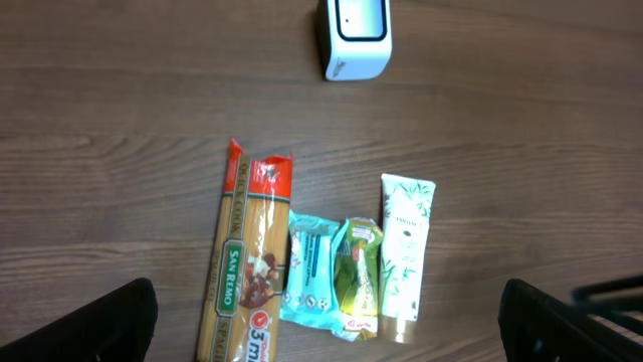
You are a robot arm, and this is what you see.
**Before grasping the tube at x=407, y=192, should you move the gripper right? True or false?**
True

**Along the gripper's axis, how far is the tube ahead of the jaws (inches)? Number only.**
12.7

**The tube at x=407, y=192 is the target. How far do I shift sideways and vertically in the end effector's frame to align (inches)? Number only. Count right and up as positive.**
[4.5, -5.4]

